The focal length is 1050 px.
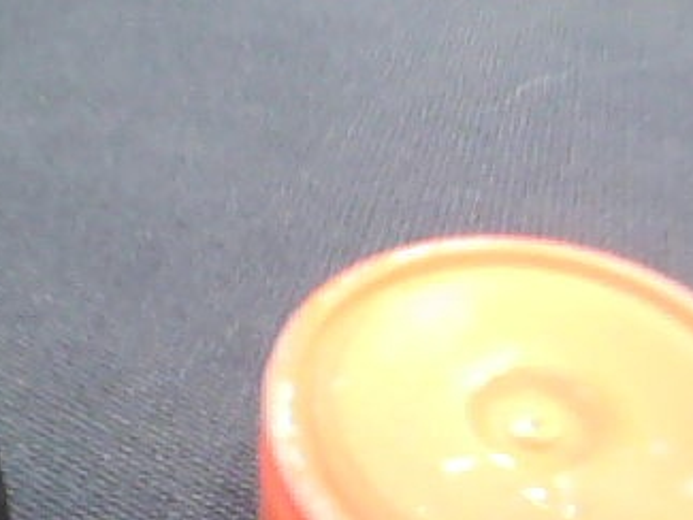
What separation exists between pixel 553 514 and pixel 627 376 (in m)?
0.016

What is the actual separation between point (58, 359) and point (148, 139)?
7.7 cm

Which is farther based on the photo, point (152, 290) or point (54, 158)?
point (54, 158)

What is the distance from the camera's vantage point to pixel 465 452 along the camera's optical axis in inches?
3.45

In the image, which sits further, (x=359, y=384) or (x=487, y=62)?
(x=487, y=62)

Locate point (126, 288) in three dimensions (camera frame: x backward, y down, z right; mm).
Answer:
(-206, 6, -43)

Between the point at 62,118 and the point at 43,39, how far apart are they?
1.72 inches

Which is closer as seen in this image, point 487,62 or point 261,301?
point 261,301

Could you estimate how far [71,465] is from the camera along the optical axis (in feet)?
0.559

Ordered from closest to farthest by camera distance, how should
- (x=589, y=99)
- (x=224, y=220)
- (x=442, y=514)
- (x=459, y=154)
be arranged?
1. (x=442, y=514)
2. (x=224, y=220)
3. (x=459, y=154)
4. (x=589, y=99)

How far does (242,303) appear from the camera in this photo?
20.5 cm

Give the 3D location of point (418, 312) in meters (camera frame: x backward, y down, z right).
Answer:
(-0.094, 0.005, 0.006)

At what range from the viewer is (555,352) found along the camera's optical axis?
9.3 centimetres

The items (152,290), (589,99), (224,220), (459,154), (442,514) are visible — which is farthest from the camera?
(589,99)

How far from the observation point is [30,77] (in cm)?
26.9

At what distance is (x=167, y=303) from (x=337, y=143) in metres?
0.072

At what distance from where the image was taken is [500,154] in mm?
260

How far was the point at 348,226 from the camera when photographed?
0.229m

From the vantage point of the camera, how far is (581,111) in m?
0.282

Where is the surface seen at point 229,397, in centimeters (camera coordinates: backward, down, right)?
(-18.5, 2.4, -2.0)

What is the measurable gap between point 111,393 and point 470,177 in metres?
0.105

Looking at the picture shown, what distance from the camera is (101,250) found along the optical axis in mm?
215
